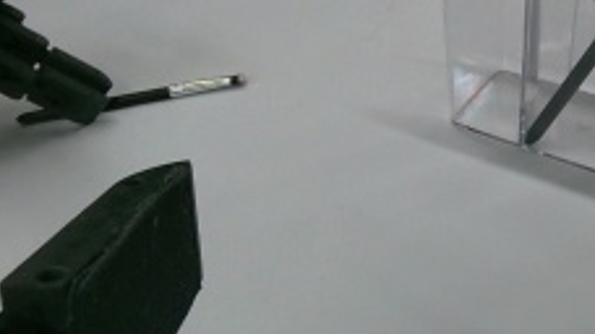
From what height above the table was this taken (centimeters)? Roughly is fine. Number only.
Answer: 19
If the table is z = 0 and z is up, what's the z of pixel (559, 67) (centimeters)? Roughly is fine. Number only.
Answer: 5
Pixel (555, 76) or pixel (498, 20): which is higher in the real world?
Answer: pixel (498, 20)
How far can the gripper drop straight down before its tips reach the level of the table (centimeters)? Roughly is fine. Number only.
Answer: 11
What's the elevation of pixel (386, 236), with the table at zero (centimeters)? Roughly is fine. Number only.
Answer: 0
